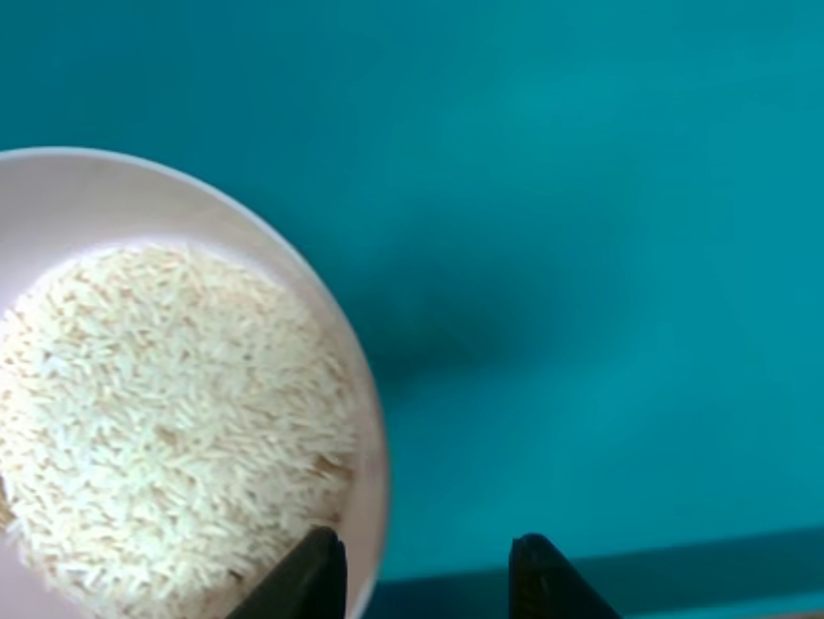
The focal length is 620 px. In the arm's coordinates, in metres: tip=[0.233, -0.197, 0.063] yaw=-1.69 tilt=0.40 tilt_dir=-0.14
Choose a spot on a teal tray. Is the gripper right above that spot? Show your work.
Teal tray: pixel (654, 211)
Spot straight below the gripper: (424, 458)
Offset right in the image ≈ 0.058 m
Offset up in the image ≈ 0.064 m
Image right, in the arm's axes = (cos(yaw), sin(yaw)) = (cos(-1.69), sin(-1.69)) = (-0.119, -0.993)
Image up, in the arm's axes = (-sin(yaw), cos(yaw)) = (0.993, -0.119)
Move = offset right × image right + offset up × image up = 0.058 × (-0.119, -0.993) + 0.064 × (0.993, -0.119) = (0.057, -0.065) m
Goal = tip + move = (0.233, -0.197) + (0.057, -0.065) = (0.290, -0.262) m
Length of the move = √(0.057² + (-0.065)²) = 0.086 m
Lined up (within 0.02 m)? 0.086 ≥ 0.02, so no
